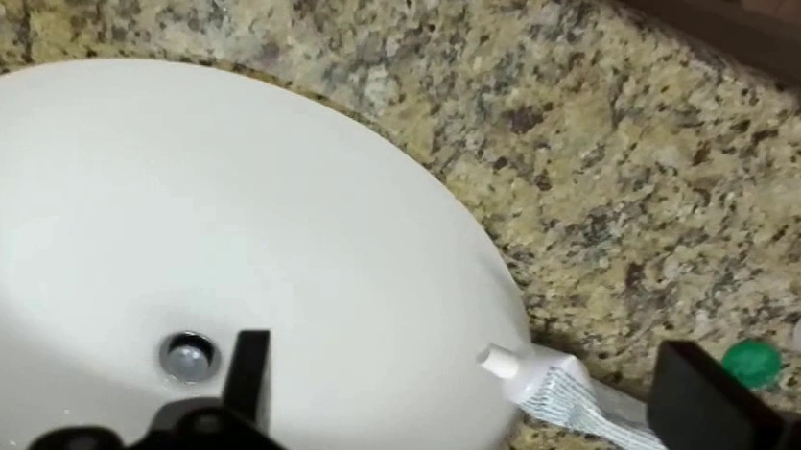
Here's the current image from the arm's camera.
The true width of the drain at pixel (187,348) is 3.9 cm.
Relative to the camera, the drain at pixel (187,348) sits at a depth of 45.2 cm.
